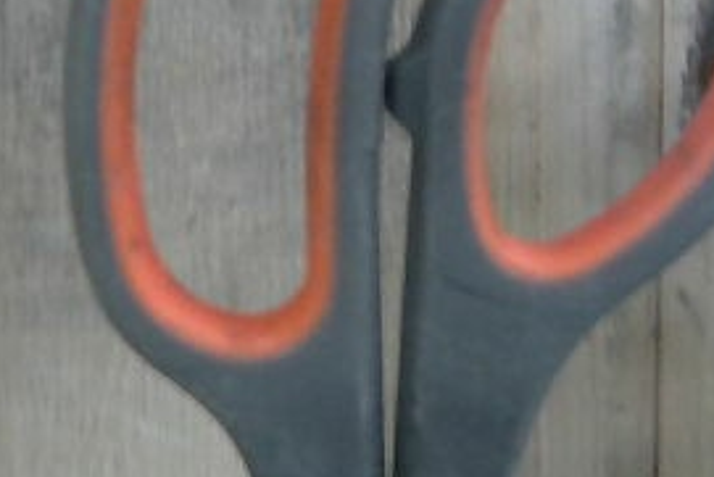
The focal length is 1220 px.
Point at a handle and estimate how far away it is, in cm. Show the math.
Position in the image: (288, 375)
Opposite edges: (70, 168), (375, 185)
Span in the image = √((375 − 70)² + (185 − 168)²) = 305 px
Real span ≈ 3.6 cm
Distance from the camera = focal length × real span ÷ span in the image = 1220 × 3.6 ÷ 305 = 14.4 cm
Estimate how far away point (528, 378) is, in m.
0.139
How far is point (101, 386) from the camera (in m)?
0.249
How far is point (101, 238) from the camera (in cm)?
14.2
